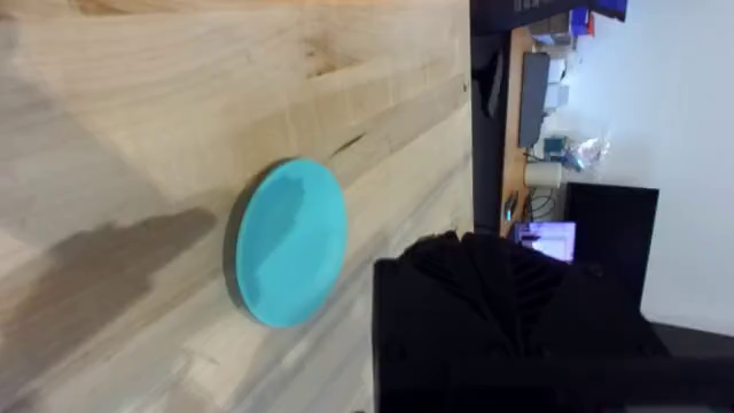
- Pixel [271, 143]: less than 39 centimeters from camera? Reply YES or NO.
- YES
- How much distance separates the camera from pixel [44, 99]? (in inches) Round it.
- Depth: 6 inches.
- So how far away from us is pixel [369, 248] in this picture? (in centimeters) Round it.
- It's 39 centimeters away.
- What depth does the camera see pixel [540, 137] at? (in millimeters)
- It's about 2031 millimeters away.
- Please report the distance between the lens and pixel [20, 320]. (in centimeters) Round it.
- It's roughly 15 centimeters from the lens.
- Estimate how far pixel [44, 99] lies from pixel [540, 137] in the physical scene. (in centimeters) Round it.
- The distance is about 214 centimeters.
